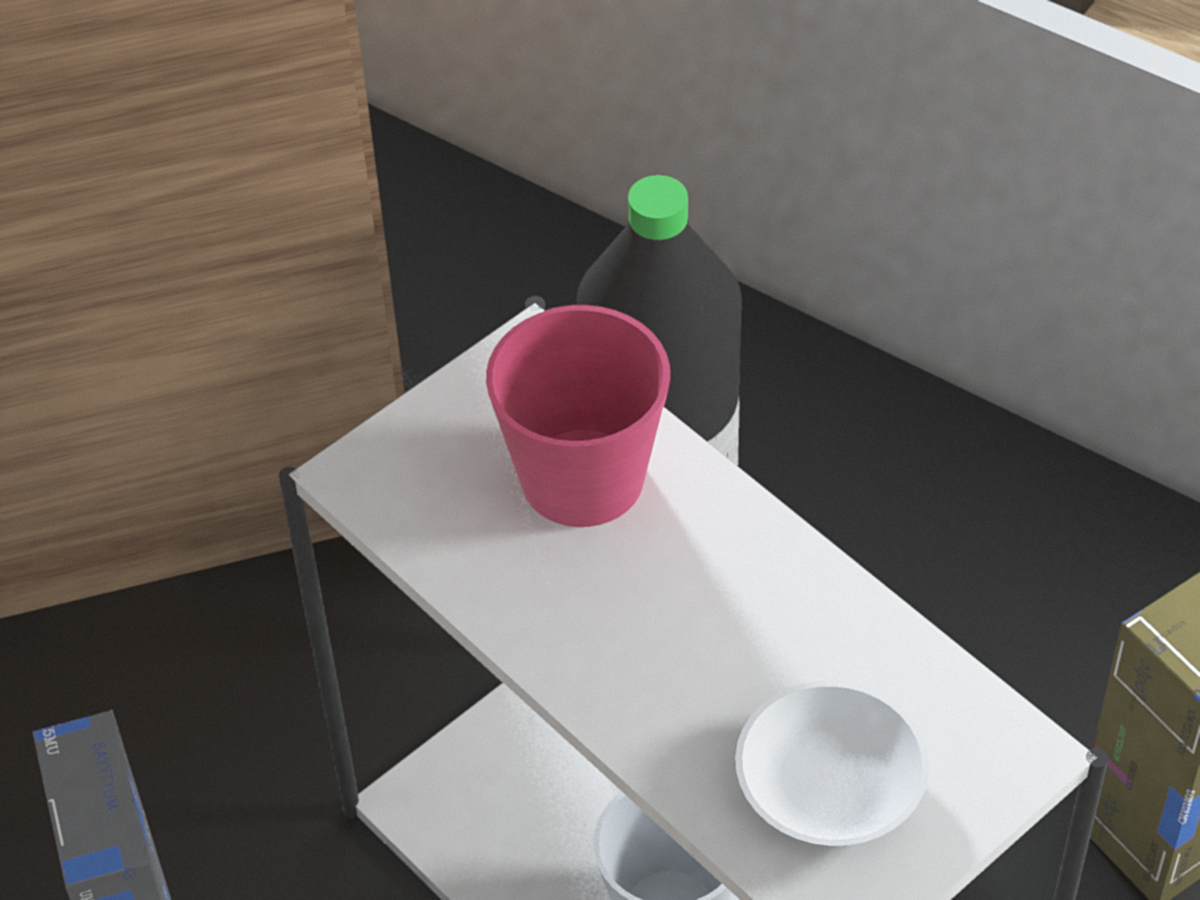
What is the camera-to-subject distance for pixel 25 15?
1.23 meters

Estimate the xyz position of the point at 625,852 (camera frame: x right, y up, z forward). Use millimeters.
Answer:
(14, -215, 1407)

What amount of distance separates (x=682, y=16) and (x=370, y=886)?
0.55 metres

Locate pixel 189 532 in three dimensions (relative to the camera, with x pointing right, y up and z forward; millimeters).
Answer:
(-243, -49, 1558)

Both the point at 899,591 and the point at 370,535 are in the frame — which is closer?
the point at 370,535

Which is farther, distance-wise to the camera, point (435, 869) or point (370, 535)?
point (435, 869)

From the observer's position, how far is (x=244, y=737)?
151.2 centimetres

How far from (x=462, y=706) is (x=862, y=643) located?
405 mm

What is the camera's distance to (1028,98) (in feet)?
4.80

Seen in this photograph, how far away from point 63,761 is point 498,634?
9.50 inches

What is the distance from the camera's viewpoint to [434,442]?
1251 mm

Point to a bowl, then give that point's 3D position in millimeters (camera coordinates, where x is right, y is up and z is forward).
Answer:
[832,763], at (100, -135, 1130)

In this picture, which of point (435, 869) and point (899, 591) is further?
point (899, 591)

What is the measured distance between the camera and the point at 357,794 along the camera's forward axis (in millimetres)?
1465

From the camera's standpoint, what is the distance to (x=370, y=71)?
1821 mm

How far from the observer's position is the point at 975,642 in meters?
1.54

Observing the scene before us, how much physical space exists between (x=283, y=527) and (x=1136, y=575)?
0.51 meters

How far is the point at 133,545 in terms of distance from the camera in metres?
1.55
